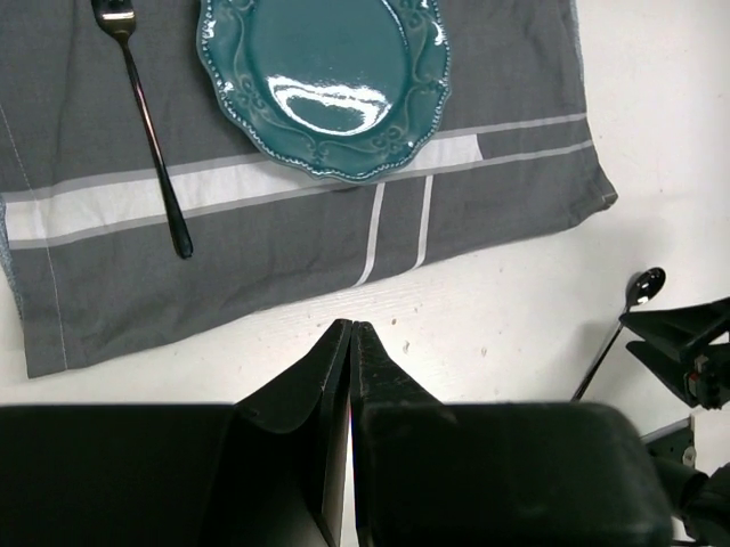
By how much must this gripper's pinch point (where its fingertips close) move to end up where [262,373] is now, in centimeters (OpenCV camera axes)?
(-7.7, 5.7, 20.1)

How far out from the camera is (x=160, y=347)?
0.317m

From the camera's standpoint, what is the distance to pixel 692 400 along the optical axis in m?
0.429

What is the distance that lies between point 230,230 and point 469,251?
0.214 metres

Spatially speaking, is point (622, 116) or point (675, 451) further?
point (675, 451)

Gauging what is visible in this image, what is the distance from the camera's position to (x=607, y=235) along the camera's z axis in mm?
511

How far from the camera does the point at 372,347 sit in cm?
11.5

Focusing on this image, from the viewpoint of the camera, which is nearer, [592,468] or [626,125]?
[592,468]

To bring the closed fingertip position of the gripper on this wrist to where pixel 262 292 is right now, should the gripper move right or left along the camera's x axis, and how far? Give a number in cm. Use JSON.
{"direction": "left", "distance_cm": 7.5}

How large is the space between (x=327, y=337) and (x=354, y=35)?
0.316m

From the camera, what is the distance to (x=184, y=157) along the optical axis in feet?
1.034

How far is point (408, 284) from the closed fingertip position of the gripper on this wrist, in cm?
25.8

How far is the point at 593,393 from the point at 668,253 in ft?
0.686

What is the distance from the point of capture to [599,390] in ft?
1.712

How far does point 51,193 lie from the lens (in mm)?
281

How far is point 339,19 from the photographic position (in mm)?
352

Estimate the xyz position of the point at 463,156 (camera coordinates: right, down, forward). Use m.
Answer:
(0.088, -0.113, 0.409)

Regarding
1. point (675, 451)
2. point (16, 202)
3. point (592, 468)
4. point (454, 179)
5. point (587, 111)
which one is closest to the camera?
point (592, 468)

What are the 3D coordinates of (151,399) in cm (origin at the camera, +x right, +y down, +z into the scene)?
(-15.5, 8.6, 31.7)

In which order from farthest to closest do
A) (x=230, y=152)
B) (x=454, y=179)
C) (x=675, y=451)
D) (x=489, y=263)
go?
(x=675, y=451), (x=489, y=263), (x=454, y=179), (x=230, y=152)

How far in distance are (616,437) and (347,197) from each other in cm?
34.8

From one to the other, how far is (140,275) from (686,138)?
64.3cm

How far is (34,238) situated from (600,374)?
0.559 meters

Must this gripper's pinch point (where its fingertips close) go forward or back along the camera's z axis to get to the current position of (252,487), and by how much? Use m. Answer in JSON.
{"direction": "back", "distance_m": 0.103}

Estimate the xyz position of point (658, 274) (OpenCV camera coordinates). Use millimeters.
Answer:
(348, -7, 529)

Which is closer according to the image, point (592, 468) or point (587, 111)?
point (592, 468)

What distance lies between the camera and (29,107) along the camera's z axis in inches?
10.76
